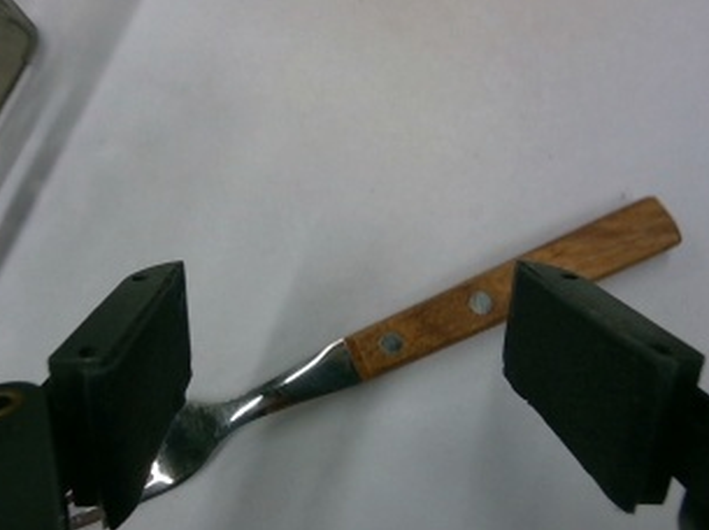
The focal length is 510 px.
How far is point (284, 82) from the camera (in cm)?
16.3
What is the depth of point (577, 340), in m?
0.079
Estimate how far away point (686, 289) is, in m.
0.144
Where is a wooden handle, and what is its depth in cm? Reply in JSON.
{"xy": [633, 233], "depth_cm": 13.8}
